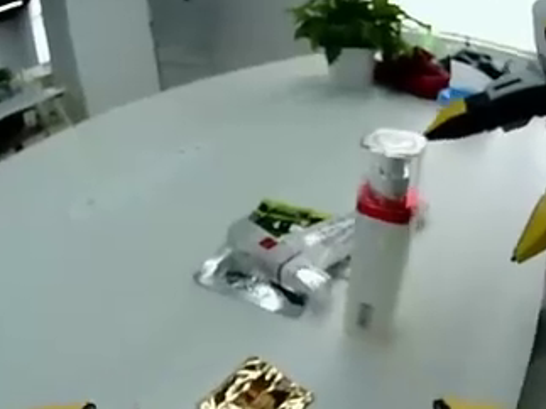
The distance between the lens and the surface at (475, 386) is 22 centimetres.
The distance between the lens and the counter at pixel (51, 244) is 42 centimetres.
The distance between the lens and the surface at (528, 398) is 22 centimetres.
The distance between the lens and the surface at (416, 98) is 94 centimetres.
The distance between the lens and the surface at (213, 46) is 284 centimetres.
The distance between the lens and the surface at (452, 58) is 115 centimetres.
